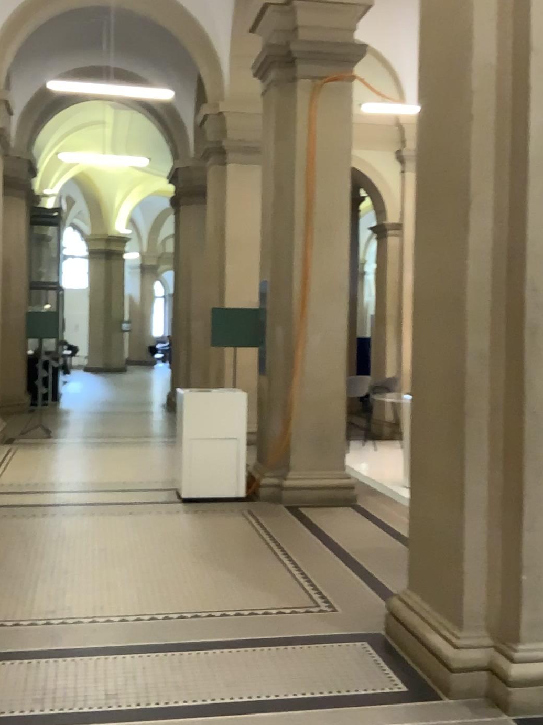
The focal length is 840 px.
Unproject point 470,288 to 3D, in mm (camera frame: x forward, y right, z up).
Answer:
(3954, 928, 348)

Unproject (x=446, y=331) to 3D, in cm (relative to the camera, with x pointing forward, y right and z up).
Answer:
(409, 85, 15)

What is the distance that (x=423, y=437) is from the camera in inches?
164

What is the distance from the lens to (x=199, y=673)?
12.8 feet

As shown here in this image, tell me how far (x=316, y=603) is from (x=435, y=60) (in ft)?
9.72

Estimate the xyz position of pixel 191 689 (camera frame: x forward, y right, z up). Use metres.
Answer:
(3.74, -0.35, -1.43)

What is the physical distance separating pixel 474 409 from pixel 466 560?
2.24ft

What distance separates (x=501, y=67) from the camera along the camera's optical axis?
3.76 meters

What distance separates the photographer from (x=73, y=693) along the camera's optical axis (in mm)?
3668

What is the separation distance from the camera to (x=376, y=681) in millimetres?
3864

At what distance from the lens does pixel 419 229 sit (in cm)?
421

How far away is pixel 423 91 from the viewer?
410cm

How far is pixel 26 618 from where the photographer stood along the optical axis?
14.6 feet

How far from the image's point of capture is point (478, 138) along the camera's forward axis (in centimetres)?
386
